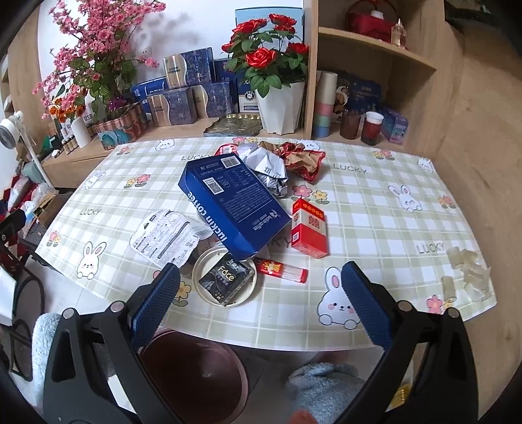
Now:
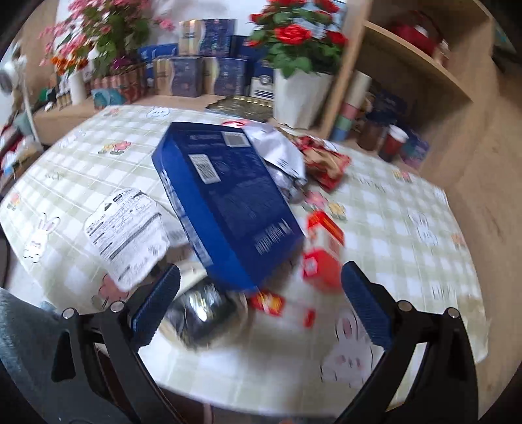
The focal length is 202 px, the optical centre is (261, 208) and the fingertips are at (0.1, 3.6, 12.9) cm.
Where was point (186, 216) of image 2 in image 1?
[210, 218]
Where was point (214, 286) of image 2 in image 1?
[233, 261]
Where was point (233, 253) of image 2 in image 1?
[239, 233]
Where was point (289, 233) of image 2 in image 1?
[276, 216]
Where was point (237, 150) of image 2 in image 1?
[233, 169]
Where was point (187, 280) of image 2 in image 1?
[215, 260]
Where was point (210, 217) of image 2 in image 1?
[224, 216]
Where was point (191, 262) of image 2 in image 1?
[216, 249]
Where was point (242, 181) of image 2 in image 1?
[240, 189]
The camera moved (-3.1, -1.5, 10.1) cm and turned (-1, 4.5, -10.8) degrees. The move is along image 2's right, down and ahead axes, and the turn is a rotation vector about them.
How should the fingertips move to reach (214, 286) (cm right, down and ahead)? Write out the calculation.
In image 1: (233, 261)
Lens distortion: too large to triangulate
Estimated depth: about 17.1 cm
Right of the camera: about -4.3 cm
Down from the camera: about 7.1 cm
From the fingertips = (right, down, depth) - fingertips = (-4.3, 7.1, 17.1) - (0.1, 3.6, 12.9) = (-4.4, 3.5, 4.2) cm
Between the fingers? no
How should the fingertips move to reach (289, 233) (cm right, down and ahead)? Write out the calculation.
In image 1: (276, 216)
Lens distortion: small
Without the rotation = (276, 216) rotated by (1, -4.5, 10.8) degrees = (259, 214)
Shift in x = 259 - 289 = -30 px
Pixels from centre = 259 - 261 = -2 px
Depth = (focal length * move right - pixels from centre * move ahead) / shift = (202 * (-3.1) - (-2) * 10.1) / (-30) = (-626.2 - (-20.2)) / (-30) = -606 / (-30) = 20.2 cm
Right of the camera = (x - centre x) * depth / focal length = (289 - 261) * 20.2 / 202 = 2.8 cm
Down from the camera = (y - centre y) * depth / focal length = (233 - 208) * 20.2 / 202 = 2.5 cm
From the fingertips = (right, down, depth) - fingertips = (2.8, 2.5, 20.2) - (0.1, 3.6, 12.9) = (2.7, -1.1, 7.3) cm
Between the fingers? no
